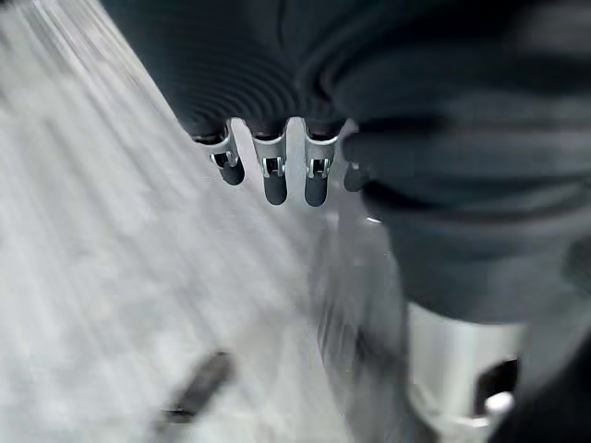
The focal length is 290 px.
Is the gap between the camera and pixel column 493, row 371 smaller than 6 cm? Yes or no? No.
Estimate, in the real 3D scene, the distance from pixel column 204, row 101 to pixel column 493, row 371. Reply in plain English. Taking depth into account, pixel column 204, row 101 and pixel column 493, row 371 are 17 cm apart.
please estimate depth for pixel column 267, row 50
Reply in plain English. In camera coordinates, pixel column 267, row 50 has a depth of 6 cm.
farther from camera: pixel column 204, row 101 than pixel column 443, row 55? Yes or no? Yes.
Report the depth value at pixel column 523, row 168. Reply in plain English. The distance from the camera to pixel column 523, row 168 is 6 cm.
